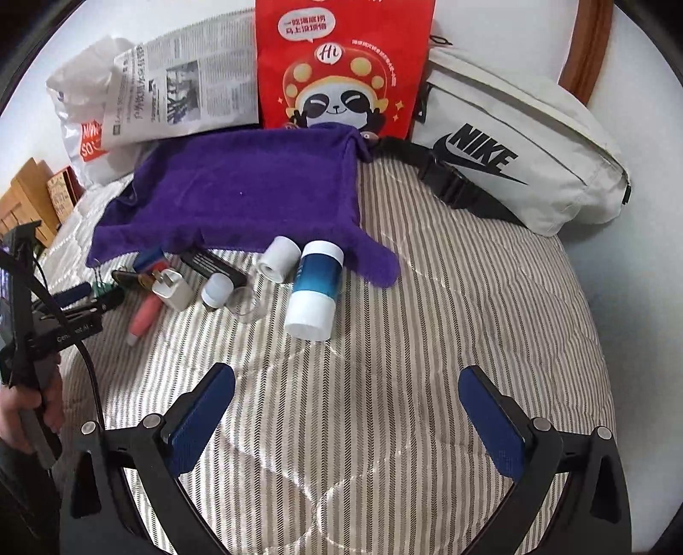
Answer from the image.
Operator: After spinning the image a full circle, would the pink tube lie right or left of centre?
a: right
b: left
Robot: b: left
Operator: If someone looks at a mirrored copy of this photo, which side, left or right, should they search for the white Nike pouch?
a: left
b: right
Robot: a: left
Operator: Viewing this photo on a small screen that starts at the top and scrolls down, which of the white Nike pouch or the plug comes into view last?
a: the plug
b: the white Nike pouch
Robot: a: the plug
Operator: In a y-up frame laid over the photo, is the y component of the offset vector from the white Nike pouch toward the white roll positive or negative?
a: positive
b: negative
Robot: b: negative
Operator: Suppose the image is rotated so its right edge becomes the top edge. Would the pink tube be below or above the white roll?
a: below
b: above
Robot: a: below
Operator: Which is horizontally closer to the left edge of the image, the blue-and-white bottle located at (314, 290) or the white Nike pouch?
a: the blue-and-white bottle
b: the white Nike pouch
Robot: a: the blue-and-white bottle
